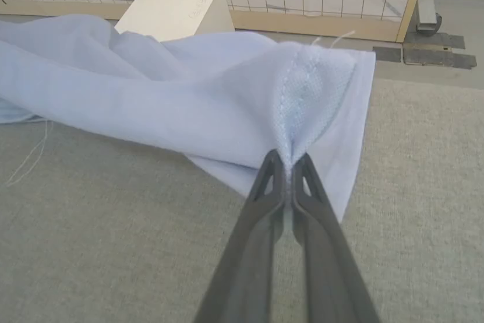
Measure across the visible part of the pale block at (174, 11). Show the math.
Physical size: about 25.3 cm
Edge pixels: (125, 11), (229, 11)
Size in pixels = 229 - 125 = 104 px
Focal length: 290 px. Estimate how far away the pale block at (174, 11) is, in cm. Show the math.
Distance = focal length * physical size / size in pixels = 290 * 25.3 / 104 = 70.5 cm
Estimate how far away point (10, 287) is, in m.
0.181
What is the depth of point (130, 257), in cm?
18.4
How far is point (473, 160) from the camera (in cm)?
20.1
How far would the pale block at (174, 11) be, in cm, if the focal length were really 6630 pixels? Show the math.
Distance = focal length * physical size / size in pixels = 6630 * 25.3 / 104 = 1612.9 cm
